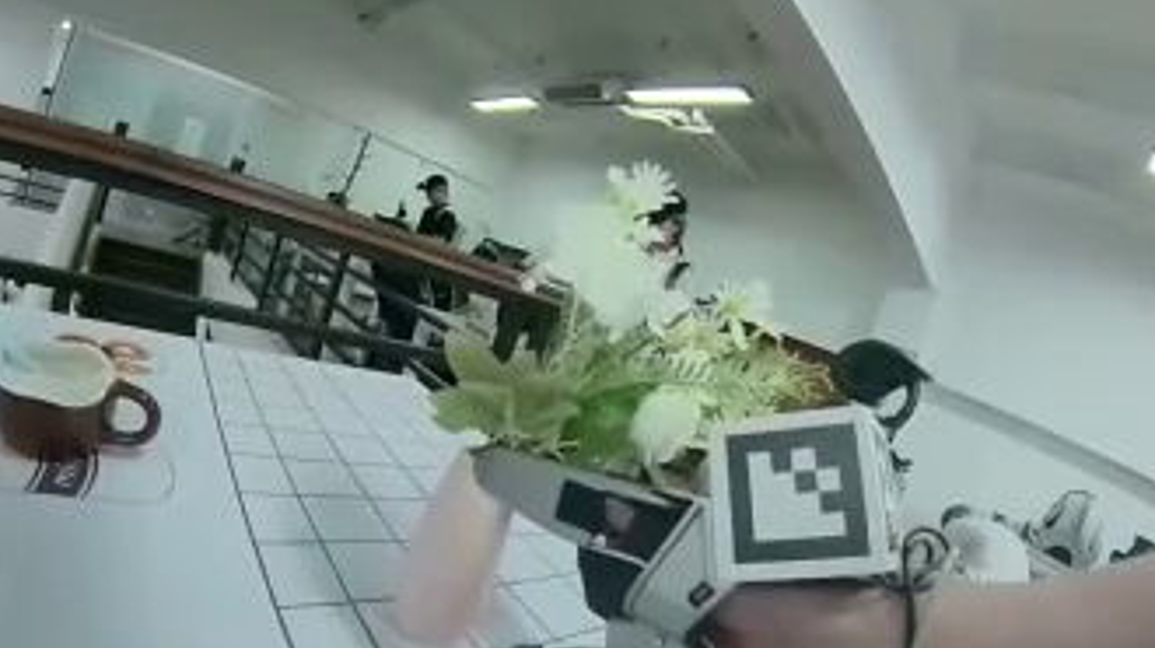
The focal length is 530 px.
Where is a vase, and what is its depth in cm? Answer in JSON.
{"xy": [453, 558], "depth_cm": 30.5}
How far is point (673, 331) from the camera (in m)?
0.277
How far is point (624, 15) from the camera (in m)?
3.553
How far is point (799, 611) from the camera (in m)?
0.183
